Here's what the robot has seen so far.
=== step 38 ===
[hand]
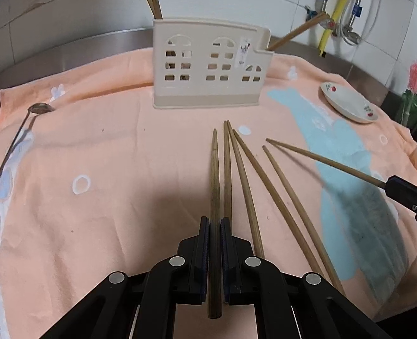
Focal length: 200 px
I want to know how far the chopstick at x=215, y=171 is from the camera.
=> 8.8 inches
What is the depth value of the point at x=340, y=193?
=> 8.8 inches
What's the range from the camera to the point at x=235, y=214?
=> 7.5 inches
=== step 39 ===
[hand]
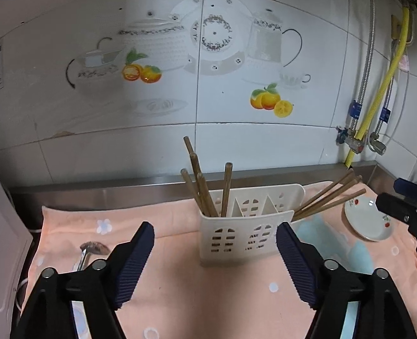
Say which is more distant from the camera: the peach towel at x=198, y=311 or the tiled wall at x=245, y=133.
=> the tiled wall
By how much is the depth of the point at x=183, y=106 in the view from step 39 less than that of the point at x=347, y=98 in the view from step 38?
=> 4.6 inches
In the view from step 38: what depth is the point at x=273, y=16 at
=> 13.4 inches
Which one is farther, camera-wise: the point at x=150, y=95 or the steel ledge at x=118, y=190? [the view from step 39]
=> the steel ledge at x=118, y=190
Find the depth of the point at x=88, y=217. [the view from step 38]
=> 6.5 inches
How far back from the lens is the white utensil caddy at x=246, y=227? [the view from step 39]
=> 11.2 inches
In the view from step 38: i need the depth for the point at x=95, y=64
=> 11.4 inches
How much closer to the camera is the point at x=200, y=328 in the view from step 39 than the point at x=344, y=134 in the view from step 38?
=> 3.7 inches
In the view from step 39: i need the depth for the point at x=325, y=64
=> 12.5 inches
